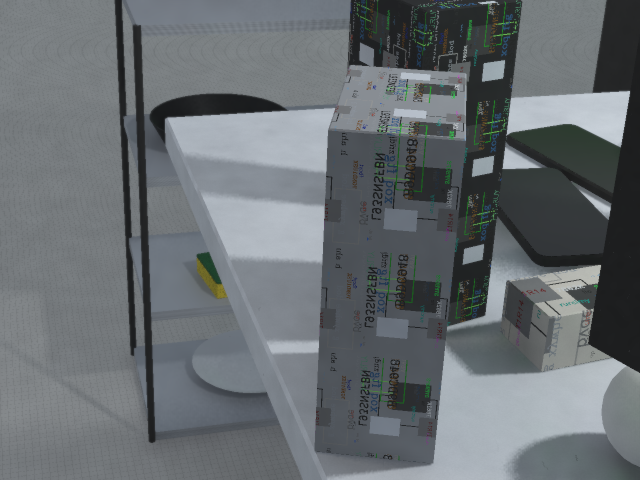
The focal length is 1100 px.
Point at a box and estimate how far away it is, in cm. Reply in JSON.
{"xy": [388, 260], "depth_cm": 50.7}
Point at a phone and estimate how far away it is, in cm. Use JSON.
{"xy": [572, 155], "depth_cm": 92.4}
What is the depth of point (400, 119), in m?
0.497
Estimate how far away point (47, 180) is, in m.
2.984
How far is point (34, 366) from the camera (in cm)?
216.2
